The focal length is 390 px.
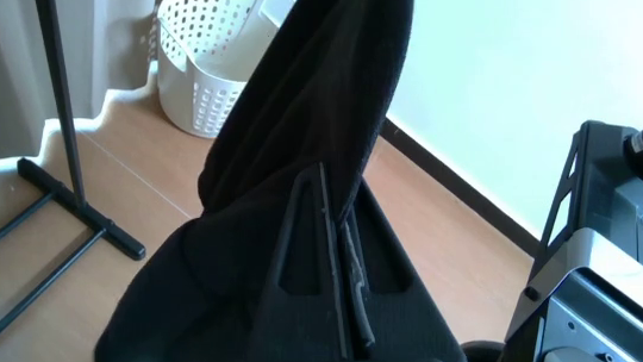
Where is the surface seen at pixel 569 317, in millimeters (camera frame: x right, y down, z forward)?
(219, 121, 349)

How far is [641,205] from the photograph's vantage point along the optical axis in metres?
0.437

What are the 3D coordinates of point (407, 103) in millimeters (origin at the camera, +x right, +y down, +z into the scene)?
(326, -296, 1512)

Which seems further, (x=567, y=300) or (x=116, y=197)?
(x=116, y=197)

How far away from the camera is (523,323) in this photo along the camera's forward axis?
0.359 metres

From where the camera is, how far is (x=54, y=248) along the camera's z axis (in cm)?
92.3

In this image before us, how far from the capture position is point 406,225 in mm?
1478

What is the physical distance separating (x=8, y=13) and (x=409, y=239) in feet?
4.223

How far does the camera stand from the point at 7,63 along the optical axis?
2.358 feet

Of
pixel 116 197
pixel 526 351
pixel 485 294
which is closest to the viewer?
pixel 526 351

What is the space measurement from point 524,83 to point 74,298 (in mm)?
1428

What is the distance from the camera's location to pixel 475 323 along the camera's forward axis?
139.1cm

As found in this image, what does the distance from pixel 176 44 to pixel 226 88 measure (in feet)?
0.538

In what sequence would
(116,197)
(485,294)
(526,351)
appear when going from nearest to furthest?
1. (526,351)
2. (116,197)
3. (485,294)

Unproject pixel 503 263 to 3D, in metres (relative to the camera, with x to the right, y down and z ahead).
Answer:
(0.732, 0.336, 1.597)

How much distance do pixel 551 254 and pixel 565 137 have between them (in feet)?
3.654

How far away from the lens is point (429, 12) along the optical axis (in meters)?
1.270

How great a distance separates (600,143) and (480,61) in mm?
901

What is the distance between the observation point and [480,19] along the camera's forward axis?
1.220 meters

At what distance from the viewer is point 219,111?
3.701 feet

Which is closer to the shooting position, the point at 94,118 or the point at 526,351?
the point at 526,351

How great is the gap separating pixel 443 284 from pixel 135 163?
1.119 metres

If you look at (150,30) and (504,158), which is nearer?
(150,30)
